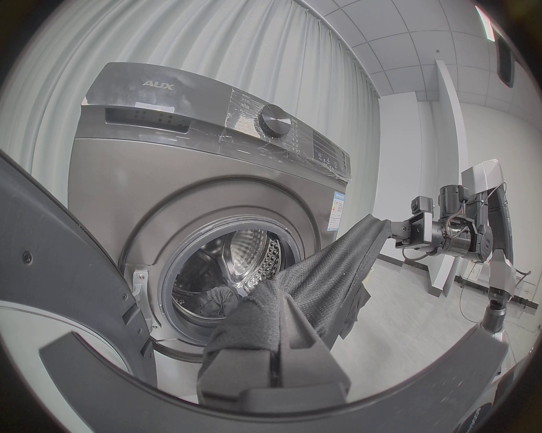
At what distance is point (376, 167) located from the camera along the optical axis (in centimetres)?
190.8

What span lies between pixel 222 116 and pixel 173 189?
0.123 meters

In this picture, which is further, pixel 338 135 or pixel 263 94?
pixel 338 135

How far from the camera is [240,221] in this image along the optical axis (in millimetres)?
244

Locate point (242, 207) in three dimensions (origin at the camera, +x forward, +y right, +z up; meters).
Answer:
(0.249, -0.048, 0.014)

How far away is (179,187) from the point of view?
17.7 centimetres

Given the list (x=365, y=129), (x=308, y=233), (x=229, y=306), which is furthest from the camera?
(x=365, y=129)

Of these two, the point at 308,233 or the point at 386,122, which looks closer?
the point at 308,233

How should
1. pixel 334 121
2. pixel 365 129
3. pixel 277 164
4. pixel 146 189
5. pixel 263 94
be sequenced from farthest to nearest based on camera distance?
1. pixel 365 129
2. pixel 334 121
3. pixel 263 94
4. pixel 277 164
5. pixel 146 189

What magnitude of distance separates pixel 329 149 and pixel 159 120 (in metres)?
0.351

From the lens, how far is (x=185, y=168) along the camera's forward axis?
6.87 inches

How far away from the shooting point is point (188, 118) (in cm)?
15.4

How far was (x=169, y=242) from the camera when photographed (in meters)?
0.189

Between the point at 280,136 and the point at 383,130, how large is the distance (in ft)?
9.282

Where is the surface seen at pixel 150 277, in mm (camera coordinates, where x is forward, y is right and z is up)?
(176, -186, -95)

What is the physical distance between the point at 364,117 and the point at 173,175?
89.95 inches

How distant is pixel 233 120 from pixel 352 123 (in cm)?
172.9

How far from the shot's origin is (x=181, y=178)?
175 mm

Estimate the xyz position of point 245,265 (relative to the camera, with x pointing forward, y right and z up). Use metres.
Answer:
(0.633, -0.115, -0.224)

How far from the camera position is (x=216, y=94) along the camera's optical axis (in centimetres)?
17.0

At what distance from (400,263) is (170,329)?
2710 millimetres

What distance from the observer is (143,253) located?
0.550 ft

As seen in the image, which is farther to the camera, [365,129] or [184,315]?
[365,129]
